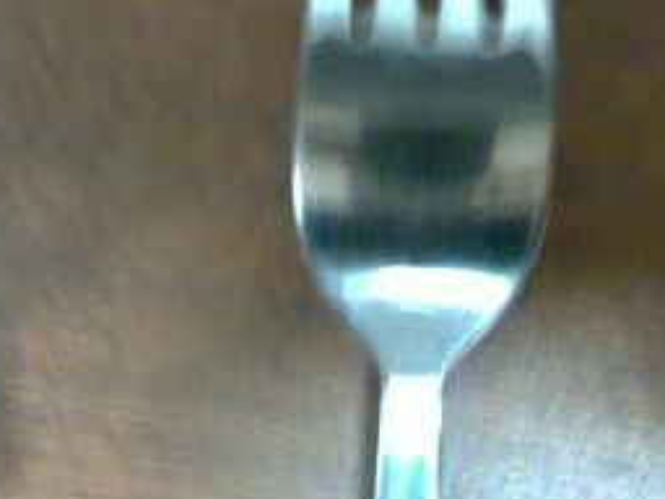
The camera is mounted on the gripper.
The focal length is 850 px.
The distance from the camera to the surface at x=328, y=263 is 10.4 centimetres.
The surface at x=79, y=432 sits 11.1 centimetres from the camera.
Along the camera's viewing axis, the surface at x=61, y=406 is 11.0 centimetres out.
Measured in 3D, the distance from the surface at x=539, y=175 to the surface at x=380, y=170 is 1.9 centimetres.
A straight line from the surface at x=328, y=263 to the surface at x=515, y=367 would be 2.8 centimetres long.
